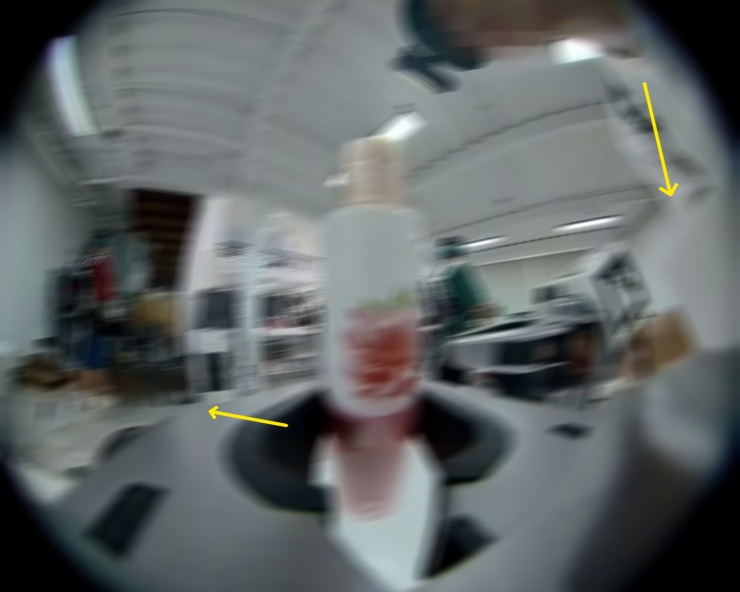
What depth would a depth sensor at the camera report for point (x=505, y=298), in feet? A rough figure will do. In this image, the depth of point (x=505, y=298) is roughly 14 feet.
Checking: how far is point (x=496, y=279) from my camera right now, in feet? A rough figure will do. Point (x=496, y=279) is at a depth of 14 feet.
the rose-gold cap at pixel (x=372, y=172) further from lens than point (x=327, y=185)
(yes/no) No.
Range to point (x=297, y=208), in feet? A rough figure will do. The depth of point (x=297, y=208) is 9 feet.
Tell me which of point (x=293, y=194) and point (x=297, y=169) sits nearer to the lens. Between point (x=293, y=194) and point (x=297, y=169), the lens is nearest to point (x=297, y=169).
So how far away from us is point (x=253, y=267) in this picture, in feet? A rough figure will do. Point (x=253, y=267) sits 7 feet from the camera.
